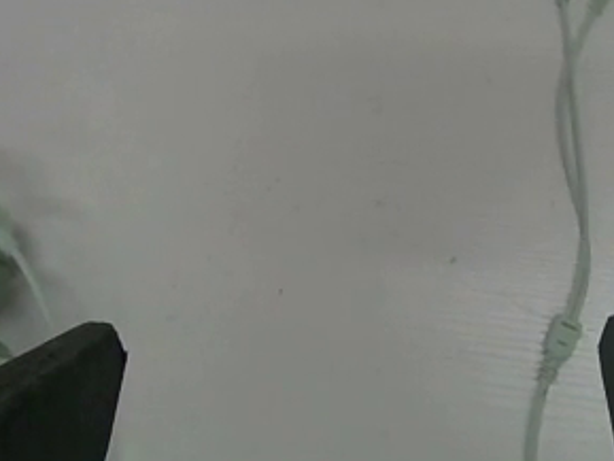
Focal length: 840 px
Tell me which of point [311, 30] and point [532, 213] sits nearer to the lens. point [532, 213]
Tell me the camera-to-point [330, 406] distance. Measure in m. 0.399
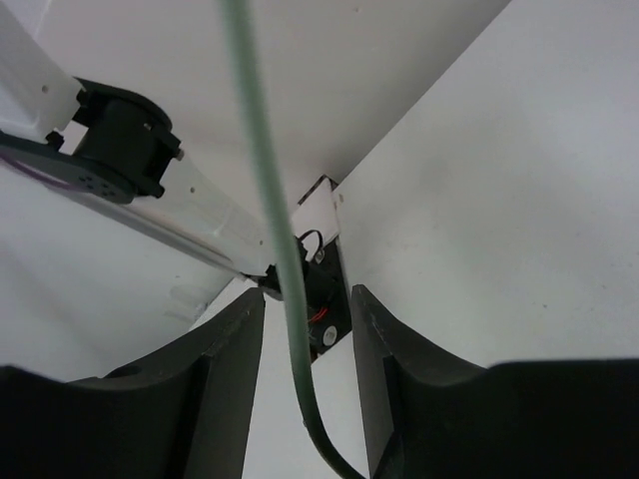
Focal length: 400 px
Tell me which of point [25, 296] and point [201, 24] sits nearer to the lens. point [201, 24]
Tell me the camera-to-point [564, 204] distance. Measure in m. 0.378
